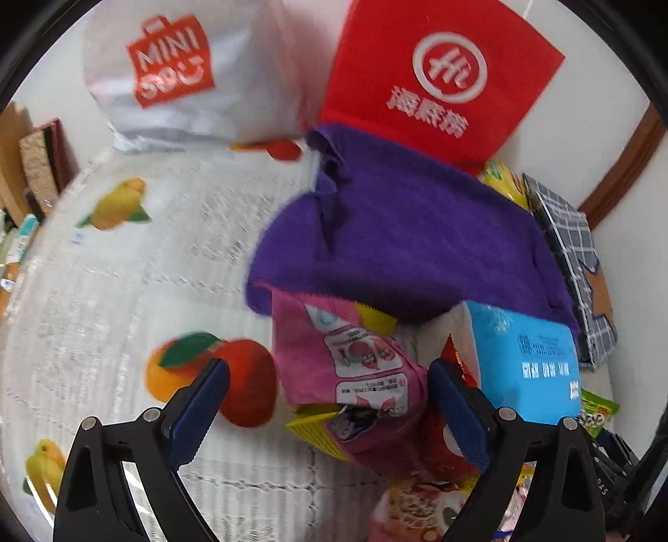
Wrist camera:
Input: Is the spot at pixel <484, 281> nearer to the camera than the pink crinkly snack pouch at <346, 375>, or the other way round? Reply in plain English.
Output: The pink crinkly snack pouch at <346, 375>, I think.
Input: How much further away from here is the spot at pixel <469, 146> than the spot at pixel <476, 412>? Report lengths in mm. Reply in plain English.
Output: Roughly 178 millimeters farther from the camera.
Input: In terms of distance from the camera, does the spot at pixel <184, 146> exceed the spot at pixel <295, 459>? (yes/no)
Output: Yes.
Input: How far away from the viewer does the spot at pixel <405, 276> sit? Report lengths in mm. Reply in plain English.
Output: I'd estimate 199 millimeters.
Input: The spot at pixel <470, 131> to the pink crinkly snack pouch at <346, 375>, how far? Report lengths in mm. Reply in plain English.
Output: About 306 millimeters, straight-line.
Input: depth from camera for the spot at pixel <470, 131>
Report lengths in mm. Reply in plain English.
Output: About 228 millimeters.
